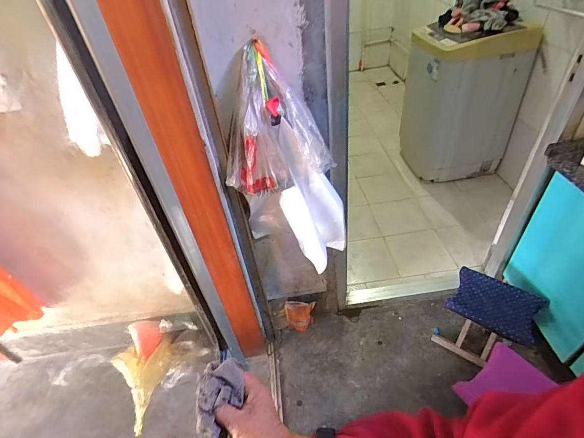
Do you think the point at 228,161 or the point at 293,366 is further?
the point at 293,366

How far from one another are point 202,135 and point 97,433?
1.182 meters

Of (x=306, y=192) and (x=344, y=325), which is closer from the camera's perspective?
(x=306, y=192)

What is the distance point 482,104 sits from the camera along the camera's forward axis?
183.4 centimetres

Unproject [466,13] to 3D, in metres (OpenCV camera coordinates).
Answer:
(0.901, -1.060, 1.766)

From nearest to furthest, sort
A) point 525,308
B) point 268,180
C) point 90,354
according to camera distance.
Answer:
point 268,180, point 525,308, point 90,354

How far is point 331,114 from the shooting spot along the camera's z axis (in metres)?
0.922

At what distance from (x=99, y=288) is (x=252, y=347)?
24.32 inches

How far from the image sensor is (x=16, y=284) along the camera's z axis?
1.125 meters

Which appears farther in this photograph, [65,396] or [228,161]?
[65,396]

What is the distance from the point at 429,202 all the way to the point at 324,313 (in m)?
0.967

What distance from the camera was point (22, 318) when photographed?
1174 millimetres

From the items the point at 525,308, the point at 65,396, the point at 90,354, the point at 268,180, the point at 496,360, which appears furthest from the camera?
the point at 90,354

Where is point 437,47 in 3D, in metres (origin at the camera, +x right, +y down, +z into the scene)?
(0.719, -0.844, 1.685)

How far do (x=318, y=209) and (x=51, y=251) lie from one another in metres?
0.879

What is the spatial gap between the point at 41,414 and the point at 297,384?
39.87 inches

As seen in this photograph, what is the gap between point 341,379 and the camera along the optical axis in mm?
1300

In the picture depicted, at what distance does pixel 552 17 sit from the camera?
156.2 cm

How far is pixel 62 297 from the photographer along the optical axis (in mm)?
1235

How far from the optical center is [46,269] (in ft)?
3.742

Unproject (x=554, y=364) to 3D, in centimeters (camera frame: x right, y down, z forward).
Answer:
(94.1, 52.0, 122.3)

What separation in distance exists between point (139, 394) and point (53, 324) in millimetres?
533

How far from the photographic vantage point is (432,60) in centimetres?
176.1
